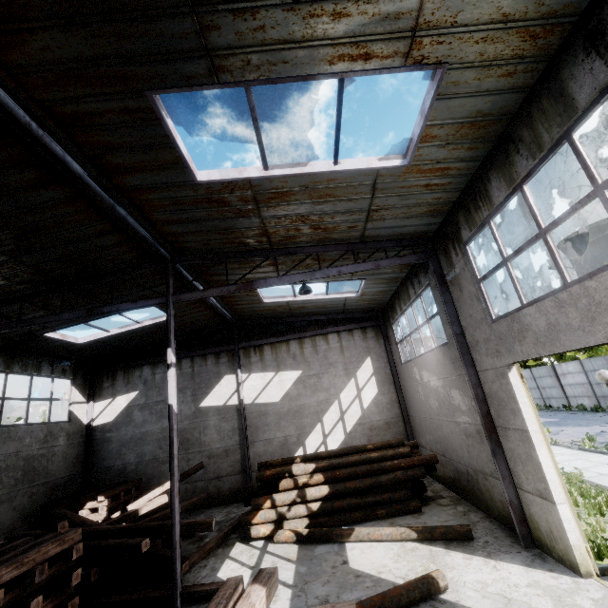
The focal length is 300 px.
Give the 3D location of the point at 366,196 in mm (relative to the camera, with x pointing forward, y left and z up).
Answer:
(7180, -1470, 2547)

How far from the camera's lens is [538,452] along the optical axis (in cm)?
614

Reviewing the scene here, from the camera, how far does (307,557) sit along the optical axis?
8.02 meters

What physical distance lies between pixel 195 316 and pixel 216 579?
9.88m

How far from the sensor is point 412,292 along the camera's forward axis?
1145 centimetres

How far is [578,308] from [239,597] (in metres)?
6.17

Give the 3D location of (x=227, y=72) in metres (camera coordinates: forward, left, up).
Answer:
(4.36, 1.10, 3.32)

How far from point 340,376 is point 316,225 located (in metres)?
9.64

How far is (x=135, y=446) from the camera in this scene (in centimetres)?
1515

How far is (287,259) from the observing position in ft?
33.1

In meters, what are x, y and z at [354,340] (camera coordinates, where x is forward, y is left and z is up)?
(16.27, -2.72, -1.96)

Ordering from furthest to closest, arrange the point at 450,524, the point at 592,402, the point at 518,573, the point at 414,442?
the point at 592,402 > the point at 414,442 > the point at 450,524 > the point at 518,573

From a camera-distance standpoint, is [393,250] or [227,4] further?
[393,250]

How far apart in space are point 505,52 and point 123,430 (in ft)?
63.0

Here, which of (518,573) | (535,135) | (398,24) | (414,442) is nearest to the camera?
(398,24)

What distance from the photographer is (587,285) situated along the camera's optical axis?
4461 millimetres

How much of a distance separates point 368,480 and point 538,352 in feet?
23.1

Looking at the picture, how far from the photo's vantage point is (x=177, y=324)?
14.9 meters

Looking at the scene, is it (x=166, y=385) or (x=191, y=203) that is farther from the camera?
(x=166, y=385)

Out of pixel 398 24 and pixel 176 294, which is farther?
pixel 176 294

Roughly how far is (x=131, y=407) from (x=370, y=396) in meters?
12.3

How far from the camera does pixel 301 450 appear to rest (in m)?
14.7

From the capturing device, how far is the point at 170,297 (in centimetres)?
895
